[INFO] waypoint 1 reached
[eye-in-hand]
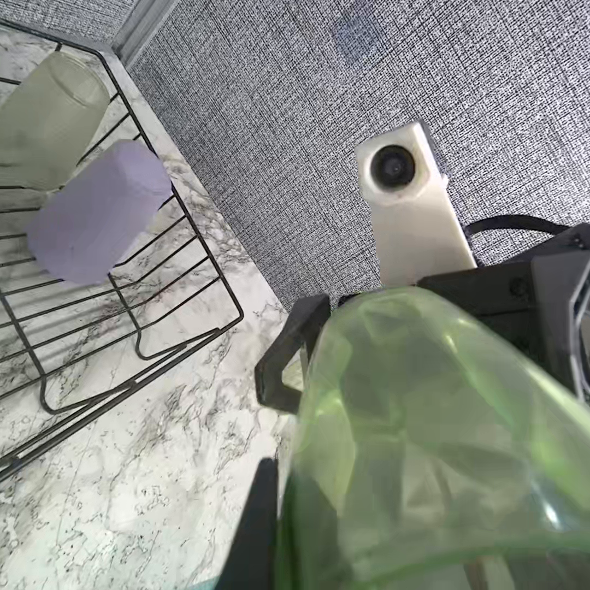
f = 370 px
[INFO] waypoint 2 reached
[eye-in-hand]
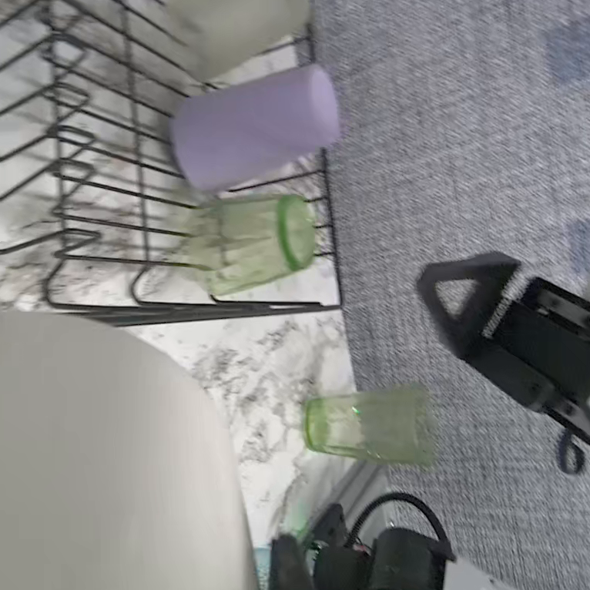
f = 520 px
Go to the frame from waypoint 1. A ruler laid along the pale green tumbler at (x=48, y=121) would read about one hundred thirty-seven millimetres.
